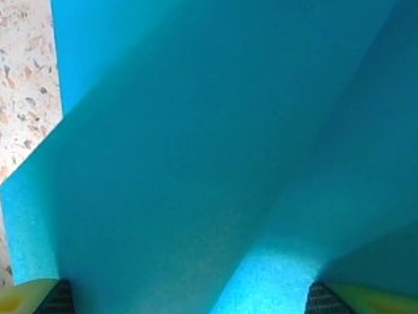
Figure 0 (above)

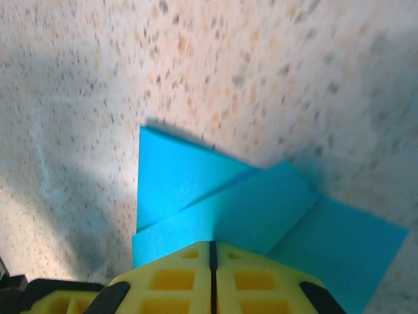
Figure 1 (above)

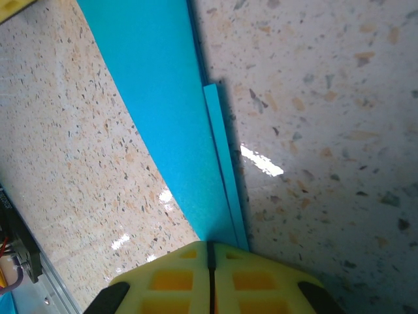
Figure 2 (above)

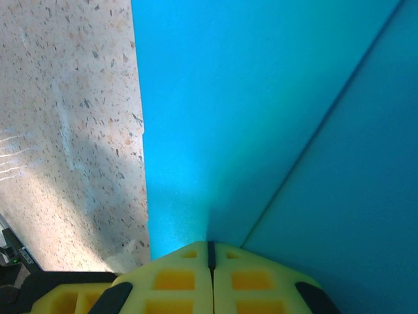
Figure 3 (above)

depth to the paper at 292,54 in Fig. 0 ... 7.7 centimeters
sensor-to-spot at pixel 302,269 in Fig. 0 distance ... 9.0 centimeters
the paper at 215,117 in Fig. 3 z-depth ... 7.5 centimeters
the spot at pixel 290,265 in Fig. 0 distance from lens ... 9.1 centimeters
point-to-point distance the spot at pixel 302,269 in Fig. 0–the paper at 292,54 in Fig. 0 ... 3.7 centimeters
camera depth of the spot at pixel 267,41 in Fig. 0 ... 7.8 centimeters
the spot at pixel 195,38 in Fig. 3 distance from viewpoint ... 7.1 centimeters
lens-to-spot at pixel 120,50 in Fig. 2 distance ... 9.2 centimeters
